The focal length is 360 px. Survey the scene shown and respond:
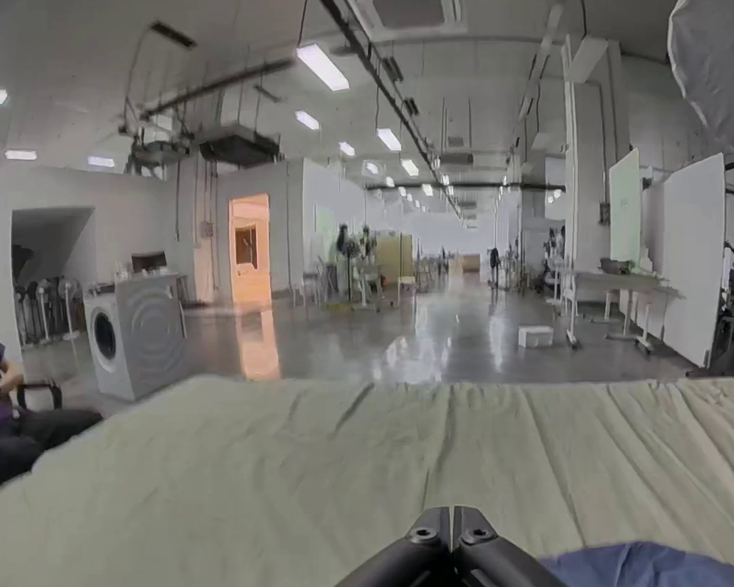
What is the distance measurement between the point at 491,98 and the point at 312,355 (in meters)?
6.431

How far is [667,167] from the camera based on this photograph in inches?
194.20

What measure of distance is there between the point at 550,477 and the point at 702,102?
1.348 metres

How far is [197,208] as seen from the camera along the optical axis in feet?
23.092

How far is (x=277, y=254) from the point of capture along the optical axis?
24.218 ft

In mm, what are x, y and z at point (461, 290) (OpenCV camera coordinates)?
(1835, -76, 6855)

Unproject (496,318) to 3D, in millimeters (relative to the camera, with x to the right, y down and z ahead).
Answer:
(1703, 306, 4504)

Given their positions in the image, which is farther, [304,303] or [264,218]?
[264,218]

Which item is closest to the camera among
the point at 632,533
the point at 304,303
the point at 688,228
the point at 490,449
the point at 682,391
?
the point at 632,533

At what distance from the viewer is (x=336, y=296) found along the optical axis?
22.275 ft

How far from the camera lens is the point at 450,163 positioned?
757.7cm

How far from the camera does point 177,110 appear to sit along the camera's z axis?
622.3cm

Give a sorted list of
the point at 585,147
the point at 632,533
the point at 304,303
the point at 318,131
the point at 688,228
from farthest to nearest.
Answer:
the point at 318,131, the point at 304,303, the point at 585,147, the point at 688,228, the point at 632,533

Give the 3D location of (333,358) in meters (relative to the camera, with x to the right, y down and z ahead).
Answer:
(-0.313, 0.588, 3.277)

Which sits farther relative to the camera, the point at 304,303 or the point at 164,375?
the point at 304,303

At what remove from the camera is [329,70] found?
4.308 m

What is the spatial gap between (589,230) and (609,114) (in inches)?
86.82

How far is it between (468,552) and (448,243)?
24.959ft

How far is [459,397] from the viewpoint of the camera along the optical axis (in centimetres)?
86.4

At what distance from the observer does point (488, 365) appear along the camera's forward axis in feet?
8.746

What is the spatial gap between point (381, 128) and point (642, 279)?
20.070 ft

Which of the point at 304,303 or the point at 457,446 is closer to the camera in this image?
the point at 457,446

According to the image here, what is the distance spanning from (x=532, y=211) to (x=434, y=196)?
2.122 meters
